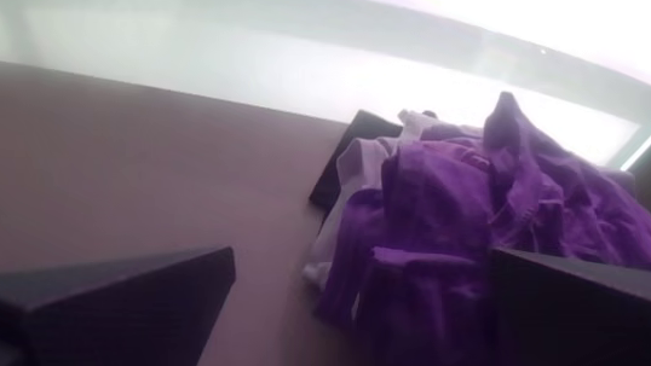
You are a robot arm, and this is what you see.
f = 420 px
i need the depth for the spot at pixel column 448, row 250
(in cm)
Approximately 29.2 centimeters
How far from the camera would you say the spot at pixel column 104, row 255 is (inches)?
Approximately 17.6 inches
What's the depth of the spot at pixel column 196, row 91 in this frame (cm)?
Approximately 74.7 centimeters
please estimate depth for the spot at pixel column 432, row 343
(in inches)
Approximately 10.6 inches
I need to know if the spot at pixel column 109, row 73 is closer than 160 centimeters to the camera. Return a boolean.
True
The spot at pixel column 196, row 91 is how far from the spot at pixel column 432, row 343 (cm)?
Approximately 63.9 centimeters
